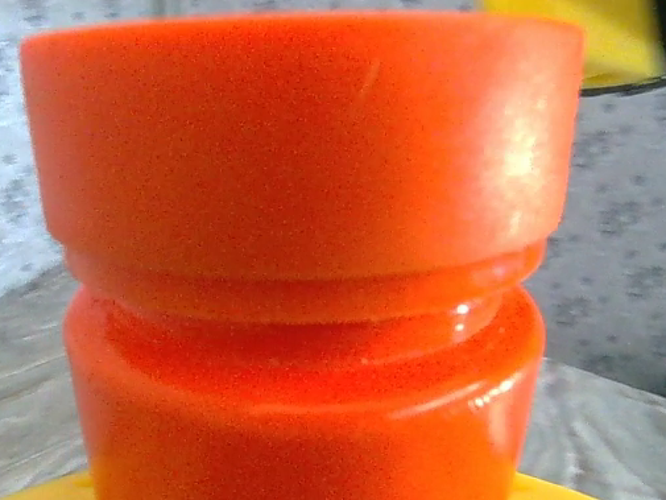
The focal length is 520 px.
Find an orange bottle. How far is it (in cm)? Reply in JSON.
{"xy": [302, 209], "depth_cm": 4.1}
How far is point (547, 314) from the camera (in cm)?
66.4
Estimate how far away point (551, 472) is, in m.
0.468
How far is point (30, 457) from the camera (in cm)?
40.8
